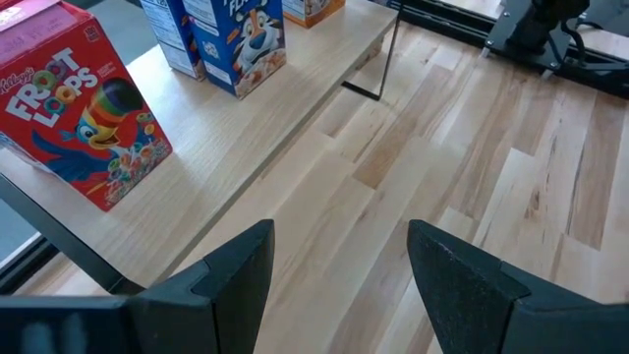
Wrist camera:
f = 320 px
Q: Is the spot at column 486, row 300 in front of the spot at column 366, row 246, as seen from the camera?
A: yes
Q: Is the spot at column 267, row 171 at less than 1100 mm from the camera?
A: yes
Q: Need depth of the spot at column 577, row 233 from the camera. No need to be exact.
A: approx. 393 mm
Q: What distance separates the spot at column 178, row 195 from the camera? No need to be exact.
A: approx. 250 mm
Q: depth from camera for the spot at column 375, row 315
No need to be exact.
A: approx. 343 mm
